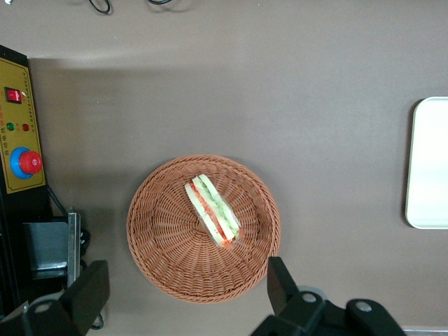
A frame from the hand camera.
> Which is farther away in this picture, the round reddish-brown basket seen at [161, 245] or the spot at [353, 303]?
The round reddish-brown basket seen at [161, 245].
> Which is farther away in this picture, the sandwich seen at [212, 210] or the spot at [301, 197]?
The spot at [301, 197].
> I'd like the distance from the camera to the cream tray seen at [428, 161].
About 54.4 cm.
